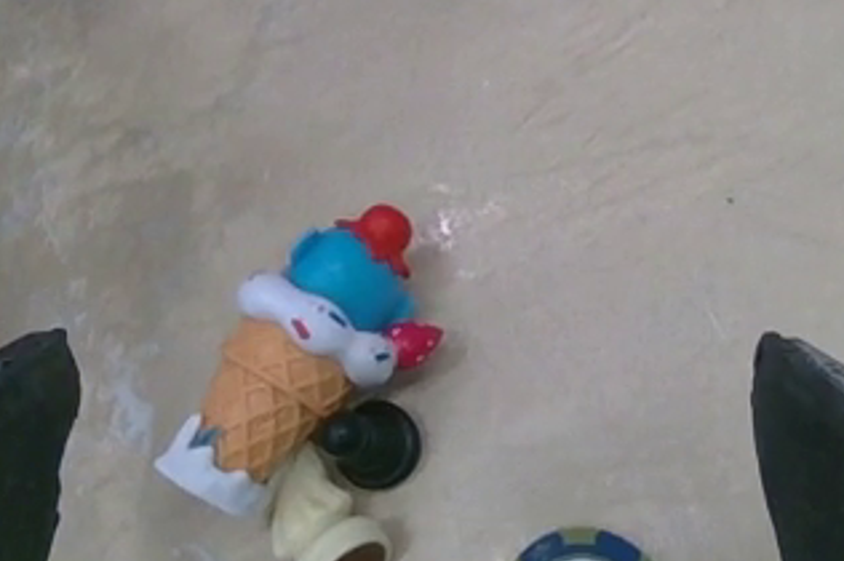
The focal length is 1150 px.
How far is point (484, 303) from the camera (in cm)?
28.7
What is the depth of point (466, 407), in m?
0.280
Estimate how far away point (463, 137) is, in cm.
30.3
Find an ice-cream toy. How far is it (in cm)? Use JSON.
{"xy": [327, 335], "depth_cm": 25.6}
